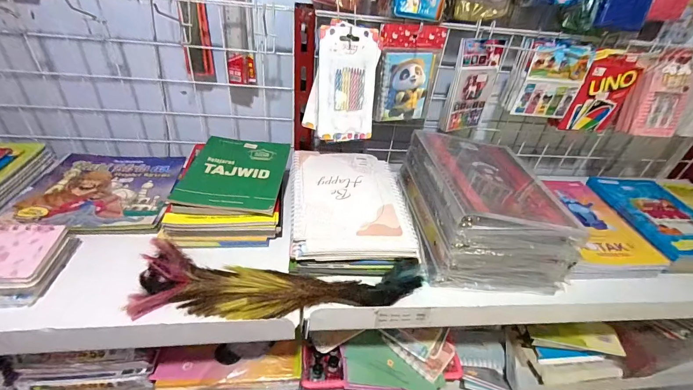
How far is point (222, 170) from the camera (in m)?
0.51
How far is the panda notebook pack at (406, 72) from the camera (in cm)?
53.5
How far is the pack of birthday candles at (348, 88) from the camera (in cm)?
49.4
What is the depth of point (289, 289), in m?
0.38
